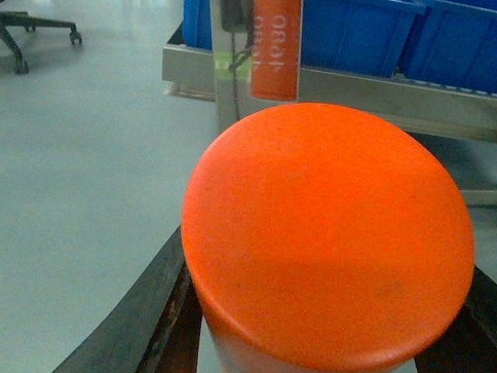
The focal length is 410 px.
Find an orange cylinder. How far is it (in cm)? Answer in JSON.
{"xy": [329, 235], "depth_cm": 6.4}
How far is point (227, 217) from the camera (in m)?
0.066
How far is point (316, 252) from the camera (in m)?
0.063
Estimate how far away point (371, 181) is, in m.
0.067
